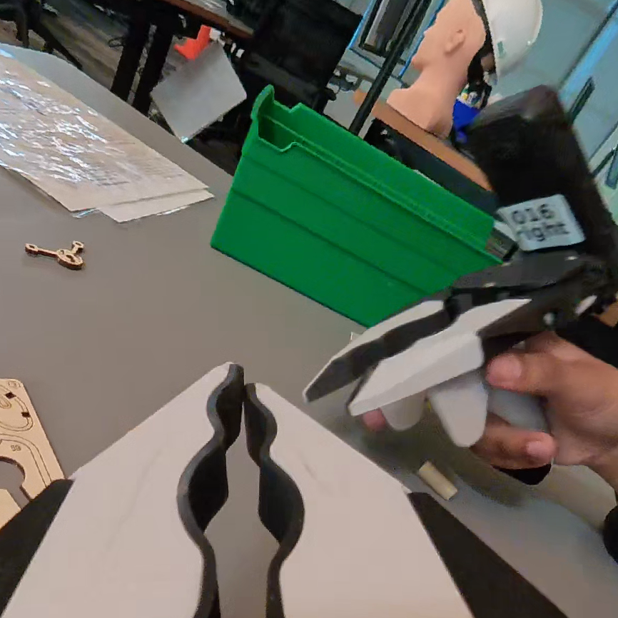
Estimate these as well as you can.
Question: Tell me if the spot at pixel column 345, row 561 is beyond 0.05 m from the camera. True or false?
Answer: True.

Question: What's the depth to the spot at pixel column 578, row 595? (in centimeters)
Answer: Around 33 cm.

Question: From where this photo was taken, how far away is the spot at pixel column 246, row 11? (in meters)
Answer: It's roughly 3.52 m from the lens.

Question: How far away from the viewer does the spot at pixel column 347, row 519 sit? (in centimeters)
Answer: I'd estimate 8 cm.

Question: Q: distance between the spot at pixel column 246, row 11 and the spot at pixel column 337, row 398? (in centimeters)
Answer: About 353 cm apart.

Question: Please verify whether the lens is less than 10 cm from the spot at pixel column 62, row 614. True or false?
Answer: True.

